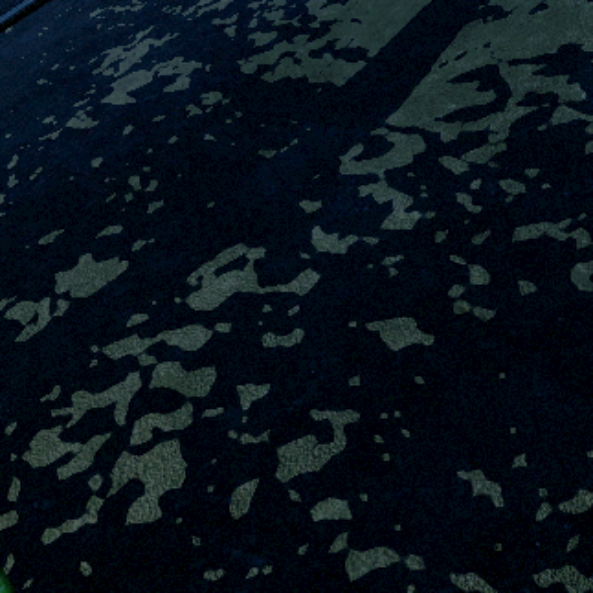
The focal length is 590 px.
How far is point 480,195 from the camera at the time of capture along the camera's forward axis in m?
2.71

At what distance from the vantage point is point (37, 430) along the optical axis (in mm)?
2621

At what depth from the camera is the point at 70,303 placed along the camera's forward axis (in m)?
3.05

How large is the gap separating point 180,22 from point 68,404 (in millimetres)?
3154

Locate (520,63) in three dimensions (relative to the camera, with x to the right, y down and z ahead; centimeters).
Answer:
(121, -124, 323)

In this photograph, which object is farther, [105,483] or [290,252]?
[290,252]

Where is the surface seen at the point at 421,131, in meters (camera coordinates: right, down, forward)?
(0.66, -0.85, 3.12)

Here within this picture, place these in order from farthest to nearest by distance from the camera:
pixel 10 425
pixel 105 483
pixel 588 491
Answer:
pixel 10 425
pixel 105 483
pixel 588 491

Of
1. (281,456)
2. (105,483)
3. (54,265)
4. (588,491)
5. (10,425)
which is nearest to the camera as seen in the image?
(588,491)

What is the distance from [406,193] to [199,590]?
6.40ft

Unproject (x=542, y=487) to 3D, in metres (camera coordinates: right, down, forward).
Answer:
(0.80, 0.62, 1.82)

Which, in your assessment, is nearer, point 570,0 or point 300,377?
point 300,377

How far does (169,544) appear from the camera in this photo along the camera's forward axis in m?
2.09

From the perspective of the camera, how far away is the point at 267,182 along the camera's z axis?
3.22 metres

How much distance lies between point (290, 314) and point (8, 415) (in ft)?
4.53

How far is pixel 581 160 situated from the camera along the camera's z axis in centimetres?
265

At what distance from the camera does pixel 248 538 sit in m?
2.01

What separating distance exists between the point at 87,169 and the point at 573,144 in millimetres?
2740

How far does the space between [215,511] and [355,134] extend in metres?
2.11

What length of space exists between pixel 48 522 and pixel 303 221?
1.75 metres

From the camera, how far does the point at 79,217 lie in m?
3.46

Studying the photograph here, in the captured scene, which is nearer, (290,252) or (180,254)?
(290,252)

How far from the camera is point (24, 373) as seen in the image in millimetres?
2851
